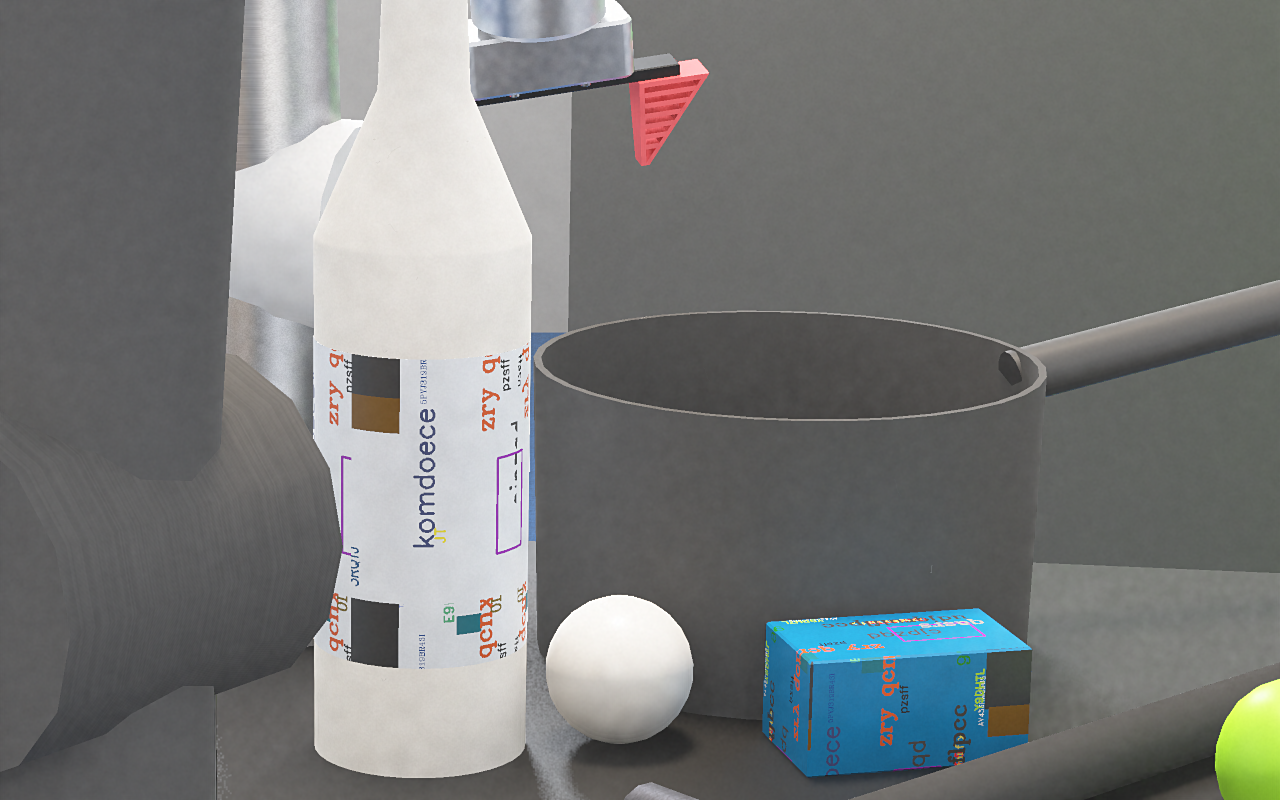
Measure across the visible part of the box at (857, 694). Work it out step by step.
True size ≈ 9.7 cm
Edges: (763, 701), (1030, 684)
Size in pixels = √((1030 - 763)² + (701 - 684)²) = 268 px
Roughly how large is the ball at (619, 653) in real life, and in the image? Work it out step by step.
True size ≈ 5.3 cm
Edges: (619, 595), (619, 743)
Size in pixels = 743 - 595 = 148 px
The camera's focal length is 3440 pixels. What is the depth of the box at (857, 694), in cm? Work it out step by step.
Distance from the camera = focal length · true size / size in pixels = 3440 · 9.7 / 268 = 124.5 cm
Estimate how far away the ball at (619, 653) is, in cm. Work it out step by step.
Distance from the camera = focal length · true size / size in pixels = 3440 · 5.3 / 148 = 123.2 cm
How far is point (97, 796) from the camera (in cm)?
92.3
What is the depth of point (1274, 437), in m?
3.111
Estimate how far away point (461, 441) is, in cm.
118.1
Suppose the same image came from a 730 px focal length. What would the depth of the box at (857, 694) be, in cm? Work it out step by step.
Distance from the camera = focal length · true size / size in pixels = 730 · 9.7 / 268 = 26.4 cm
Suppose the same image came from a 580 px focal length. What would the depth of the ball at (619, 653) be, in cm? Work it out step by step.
Distance from the camera = focal length · true size / size in pixels = 580 · 5.3 / 148 = 20.8 cm
